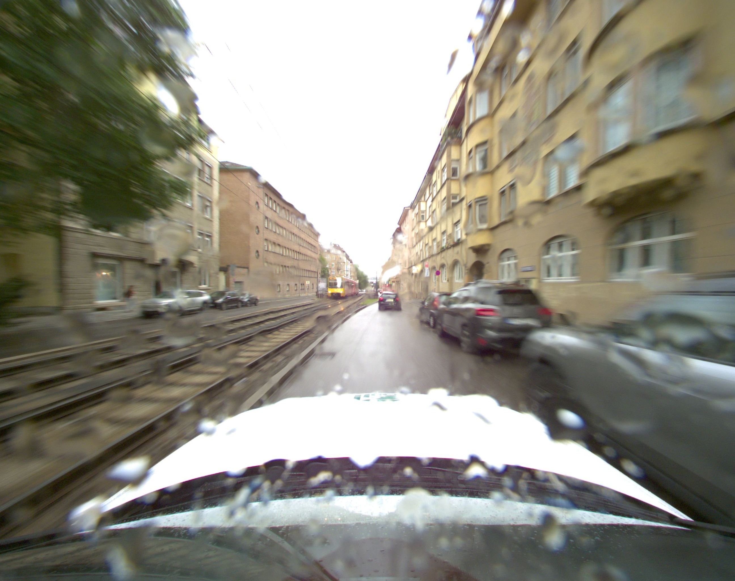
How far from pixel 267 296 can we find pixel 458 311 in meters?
39.0

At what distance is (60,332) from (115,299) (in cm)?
954

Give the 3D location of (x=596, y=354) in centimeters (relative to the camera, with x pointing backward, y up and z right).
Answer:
(-232, -54, 189)

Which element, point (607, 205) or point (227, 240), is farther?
point (227, 240)

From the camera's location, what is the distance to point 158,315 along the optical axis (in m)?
15.4

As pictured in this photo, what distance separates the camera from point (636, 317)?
2.26 meters

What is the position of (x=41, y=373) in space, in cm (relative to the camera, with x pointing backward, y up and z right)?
(-544, -166, -654)

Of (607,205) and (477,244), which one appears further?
(477,244)

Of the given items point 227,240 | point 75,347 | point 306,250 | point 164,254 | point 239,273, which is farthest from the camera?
point 306,250

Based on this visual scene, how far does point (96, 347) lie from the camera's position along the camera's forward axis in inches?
290

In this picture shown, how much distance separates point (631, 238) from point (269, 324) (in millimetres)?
12911

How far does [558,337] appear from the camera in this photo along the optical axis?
292 centimetres

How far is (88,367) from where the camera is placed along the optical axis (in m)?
5.92

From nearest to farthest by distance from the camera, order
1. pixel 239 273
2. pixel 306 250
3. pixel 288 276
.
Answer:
pixel 239 273, pixel 288 276, pixel 306 250

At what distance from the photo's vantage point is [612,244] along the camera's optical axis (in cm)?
796

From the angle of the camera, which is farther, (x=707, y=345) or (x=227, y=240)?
(x=227, y=240)

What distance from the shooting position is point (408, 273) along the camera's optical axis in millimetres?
54588

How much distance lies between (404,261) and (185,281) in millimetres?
42290

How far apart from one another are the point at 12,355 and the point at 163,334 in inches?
128

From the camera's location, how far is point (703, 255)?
18.6ft

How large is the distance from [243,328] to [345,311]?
9480 mm

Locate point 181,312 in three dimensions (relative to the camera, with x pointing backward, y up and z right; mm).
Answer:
(-16252, -1377, -11316)

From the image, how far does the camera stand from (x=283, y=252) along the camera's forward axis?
160 feet
